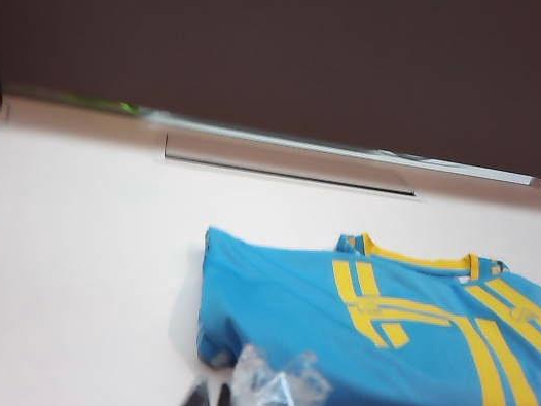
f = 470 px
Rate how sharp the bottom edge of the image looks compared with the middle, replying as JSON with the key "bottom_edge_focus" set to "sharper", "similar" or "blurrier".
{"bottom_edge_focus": "blurrier"}

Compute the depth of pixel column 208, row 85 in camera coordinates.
72 centimeters

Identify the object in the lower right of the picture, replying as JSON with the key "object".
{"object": "blue and yellow shirt"}

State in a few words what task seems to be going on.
handling or folding a shirt

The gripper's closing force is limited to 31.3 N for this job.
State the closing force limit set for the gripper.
The gripper's closing force is limited to 31.3 N.

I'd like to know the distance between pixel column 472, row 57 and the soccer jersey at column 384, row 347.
57 centimeters

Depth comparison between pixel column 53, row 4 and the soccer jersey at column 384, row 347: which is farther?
Pixel column 53, row 4

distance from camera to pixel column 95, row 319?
33 centimeters

